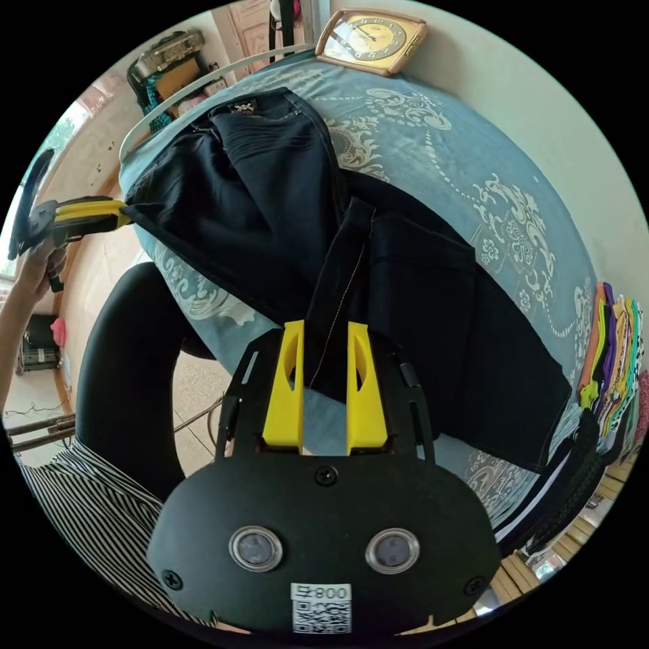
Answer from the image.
From the lens, the spot at (x=249, y=495) is about 1.5 inches away.
The 3D distance between the spot at (x=197, y=464) and the spot at (x=407, y=491) comes to 56.4 inches.
As far as I can tell, the spot at (x=207, y=472) is 1.6 inches from the camera.
The range from the camera to the spot at (x=391, y=425) is 2.6 inches.
